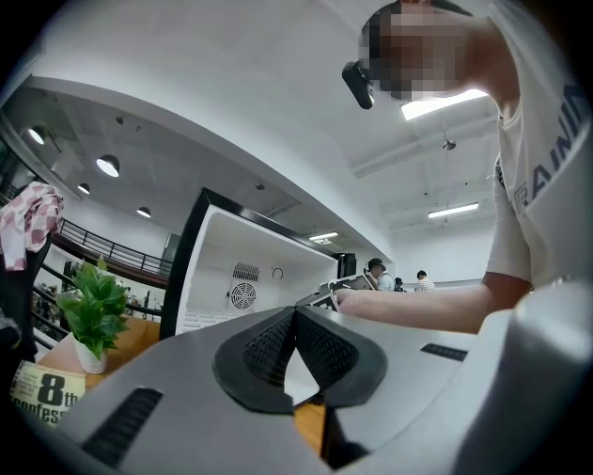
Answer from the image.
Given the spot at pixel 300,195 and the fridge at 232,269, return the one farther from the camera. the spot at pixel 300,195
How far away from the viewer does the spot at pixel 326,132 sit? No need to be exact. 206 centimetres
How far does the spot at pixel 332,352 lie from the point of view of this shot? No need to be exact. 7 centimetres
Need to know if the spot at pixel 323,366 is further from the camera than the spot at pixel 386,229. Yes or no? no
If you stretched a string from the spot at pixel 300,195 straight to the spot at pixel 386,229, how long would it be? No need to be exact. 332 centimetres
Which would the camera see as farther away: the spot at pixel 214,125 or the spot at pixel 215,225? the spot at pixel 214,125
